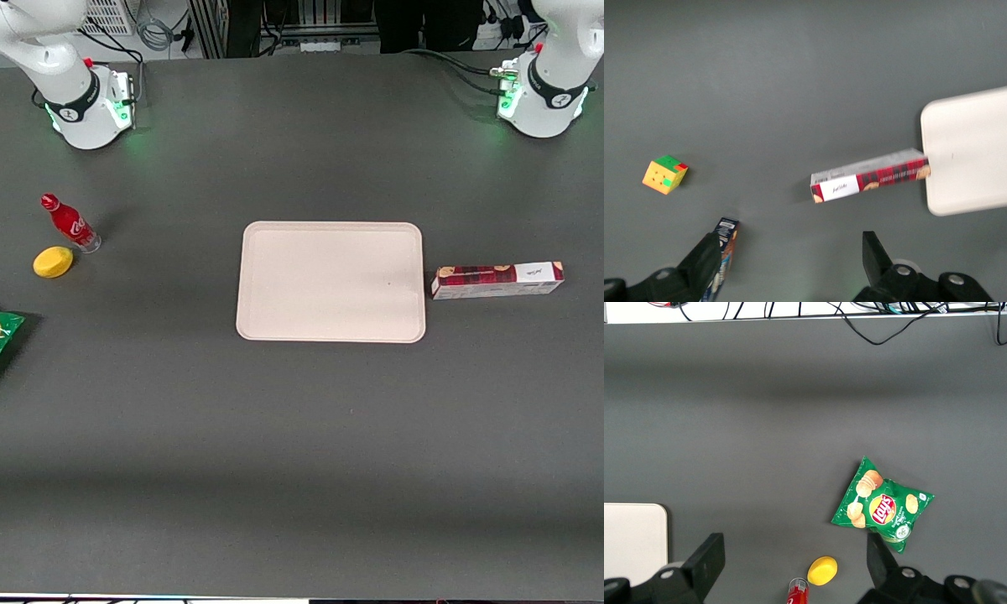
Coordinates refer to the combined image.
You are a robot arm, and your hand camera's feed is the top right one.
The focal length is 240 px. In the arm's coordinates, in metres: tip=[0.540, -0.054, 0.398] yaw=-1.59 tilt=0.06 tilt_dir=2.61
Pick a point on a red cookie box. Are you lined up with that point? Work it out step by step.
Red cookie box: pixel (872, 179)
Going straight down, the gripper lands at: (806, 139)
Error right in the picture ~ 0.129 m
Error up in the picture ~ -0.065 m
Picture right, in the arm's axes = (cos(yaw), sin(yaw)) = (cos(-1.59), sin(-1.59)) = (-0.019, -1.000)
Picture up, in the arm's axes = (-sin(yaw), cos(yaw)) = (1.000, -0.019)
Move = error right * picture right + error up * picture up = 0.129 * (-0.019, -1.000) + (-0.065) * (1.000, -0.019) = (-0.067, -0.128) m
Goal = tip + move = (0.540, -0.054) + (-0.067, -0.128) = (0.473, -0.182) m
Distance to move = sqrt((-0.067)**2 + (-0.128)**2) = 0.144 m
Lined up (within 0.02 m)? 0.144 >= 0.02, so no
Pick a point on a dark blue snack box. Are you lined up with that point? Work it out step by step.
Dark blue snack box: pixel (725, 241)
Going straight down, the gripper lands at: (806, 139)
Error right in the picture ~ -0.172 m
Error up in the picture ~ -0.206 m
Picture right, in the arm's axes = (cos(yaw), sin(yaw)) = (cos(-1.59), sin(-1.59)) = (-0.019, -1.000)
Picture up, in the arm's axes = (-sin(yaw), cos(yaw)) = (1.000, -0.019)
Move = error right * picture right + error up * picture up = -0.172 * (-0.019, -1.000) + (-0.206) * (1.000, -0.019) = (-0.203, 0.176) m
Goal = tip + move = (0.540, -0.054) + (-0.203, 0.176) = (0.337, 0.122) m
Distance to move = sqrt((-0.203)**2 + 0.176**2) = 0.269 m
Lined up (within 0.02 m)? 0.269 >= 0.02, so no
